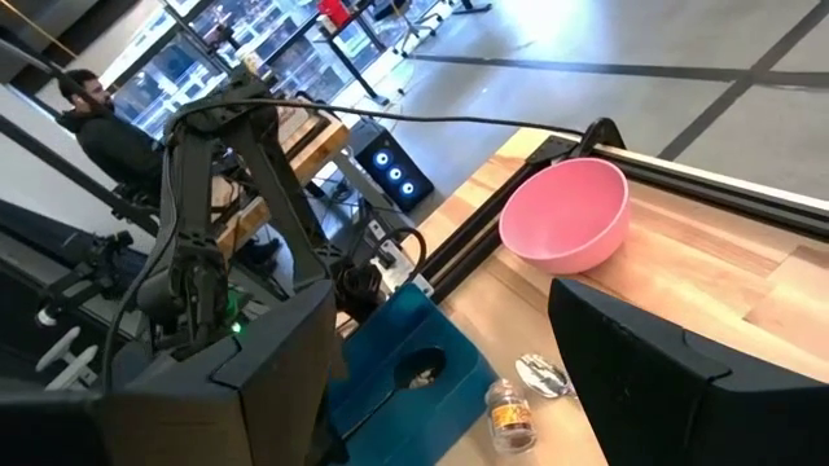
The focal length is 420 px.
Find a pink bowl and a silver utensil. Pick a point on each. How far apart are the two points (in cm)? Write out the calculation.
Pink bowl: pixel (565, 215), depth ~ 52.7 cm
Silver utensil: pixel (542, 376), depth ~ 41.4 cm
Offset across the image ~ 17.4 cm
Depth offset = 52.7 - 41.4 = 11.3 cm
Total distance = sqrt(offset across the image**2 + depth offset**2) = sqrt(17.4**2 + 11.3**2) = 20.7 cm
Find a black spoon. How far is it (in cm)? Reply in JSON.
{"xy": [421, 364], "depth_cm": 54.1}
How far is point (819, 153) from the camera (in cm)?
123.2
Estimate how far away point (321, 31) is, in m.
3.804
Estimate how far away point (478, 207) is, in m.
0.660
